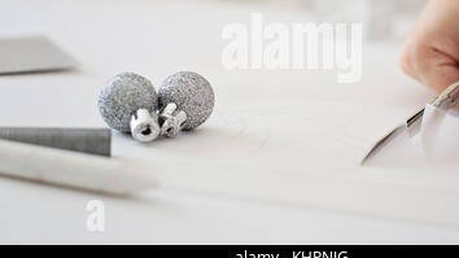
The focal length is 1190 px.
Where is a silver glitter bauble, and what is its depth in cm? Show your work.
Position in the image: (130, 106)
Opposite edges: (112, 78), (153, 139)
Apparent size = sqrt((153 - 112)^2 + (139 - 78)^2) = 73 px
Real size: about 3.5 cm
Depth = focal length * real size / apparent size = 1190 * 3.5 / 73 = 57.1 cm
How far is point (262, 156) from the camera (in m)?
0.56
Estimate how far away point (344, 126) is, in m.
0.62
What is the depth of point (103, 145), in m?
0.53
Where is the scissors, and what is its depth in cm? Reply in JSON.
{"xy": [450, 92], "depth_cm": 61.4}
